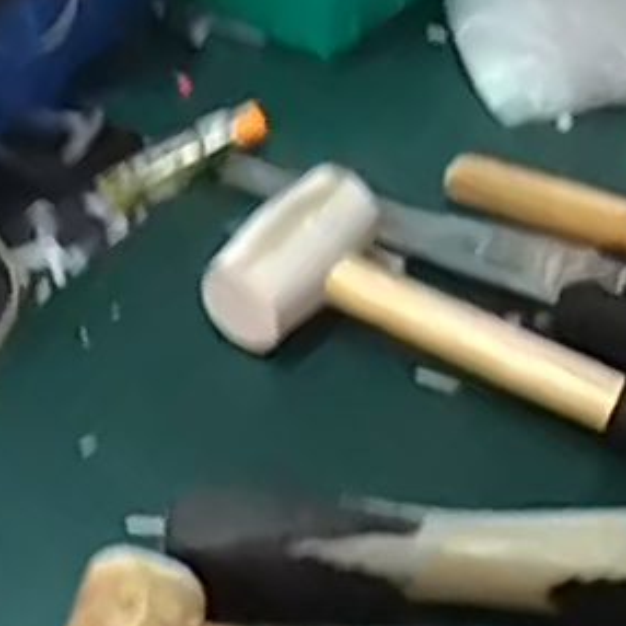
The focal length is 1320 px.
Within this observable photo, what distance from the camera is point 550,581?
0.44 m

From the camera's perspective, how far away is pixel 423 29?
757 mm

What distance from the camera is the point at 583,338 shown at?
0.55 metres

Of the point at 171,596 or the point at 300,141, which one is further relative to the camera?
the point at 300,141

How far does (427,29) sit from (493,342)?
28.6cm

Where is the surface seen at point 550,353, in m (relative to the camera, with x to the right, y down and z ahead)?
(0.093, 0.016, 0.522)

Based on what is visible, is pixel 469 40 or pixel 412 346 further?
pixel 469 40

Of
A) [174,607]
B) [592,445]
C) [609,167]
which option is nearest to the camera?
[174,607]

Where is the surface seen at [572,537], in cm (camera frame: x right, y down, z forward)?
(8.8, 7.6, 44.4)

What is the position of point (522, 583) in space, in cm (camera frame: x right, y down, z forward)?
(7.0, 9.0, 43.7)

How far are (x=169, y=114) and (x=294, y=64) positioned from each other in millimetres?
74

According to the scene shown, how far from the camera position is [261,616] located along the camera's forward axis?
1.455 feet

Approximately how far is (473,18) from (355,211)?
189 mm

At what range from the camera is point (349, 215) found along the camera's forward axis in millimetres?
577

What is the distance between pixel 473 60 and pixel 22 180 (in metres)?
0.24

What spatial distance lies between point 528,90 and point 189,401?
0.27 m

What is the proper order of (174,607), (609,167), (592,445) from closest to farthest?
1. (174,607)
2. (592,445)
3. (609,167)

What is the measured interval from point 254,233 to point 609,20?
0.25 m

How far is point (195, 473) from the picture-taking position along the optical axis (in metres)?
0.52

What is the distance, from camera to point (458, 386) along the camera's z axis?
53.8cm

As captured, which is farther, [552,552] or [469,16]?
[469,16]

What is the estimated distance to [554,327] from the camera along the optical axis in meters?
0.55

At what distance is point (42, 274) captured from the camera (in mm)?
606
